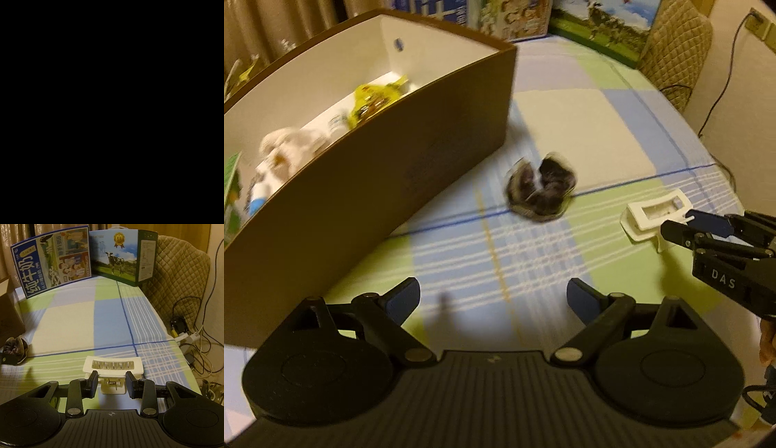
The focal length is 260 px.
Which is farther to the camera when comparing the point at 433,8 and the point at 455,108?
the point at 433,8

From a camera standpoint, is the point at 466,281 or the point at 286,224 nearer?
the point at 286,224

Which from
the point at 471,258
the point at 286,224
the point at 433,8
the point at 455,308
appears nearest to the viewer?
the point at 286,224

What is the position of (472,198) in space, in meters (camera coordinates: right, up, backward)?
(-0.020, 0.019, -0.243)

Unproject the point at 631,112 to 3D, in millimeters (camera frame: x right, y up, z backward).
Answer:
(209, 160, -327)

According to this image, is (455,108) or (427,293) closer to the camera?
(455,108)

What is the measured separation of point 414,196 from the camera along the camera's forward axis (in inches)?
8.30

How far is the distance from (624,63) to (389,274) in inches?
21.23

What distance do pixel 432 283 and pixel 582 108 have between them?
0.291m

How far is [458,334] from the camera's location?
18.5 centimetres

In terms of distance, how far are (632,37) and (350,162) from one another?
510 mm

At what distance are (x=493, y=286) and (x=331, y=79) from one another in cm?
34.4

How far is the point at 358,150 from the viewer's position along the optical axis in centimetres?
12.9

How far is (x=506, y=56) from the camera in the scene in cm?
17.0

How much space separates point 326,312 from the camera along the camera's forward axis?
0.242 ft

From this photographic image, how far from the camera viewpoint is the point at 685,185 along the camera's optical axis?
269mm

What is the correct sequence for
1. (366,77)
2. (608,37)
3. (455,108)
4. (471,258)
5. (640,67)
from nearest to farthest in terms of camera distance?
1. (455,108)
2. (471,258)
3. (366,77)
4. (608,37)
5. (640,67)

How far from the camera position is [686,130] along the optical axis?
325mm

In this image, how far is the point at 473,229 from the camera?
0.749ft

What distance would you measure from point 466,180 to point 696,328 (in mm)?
226

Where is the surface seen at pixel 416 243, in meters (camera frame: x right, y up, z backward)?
(-0.068, -0.023, -0.219)

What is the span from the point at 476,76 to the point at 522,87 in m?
0.197

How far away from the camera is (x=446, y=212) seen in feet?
0.770
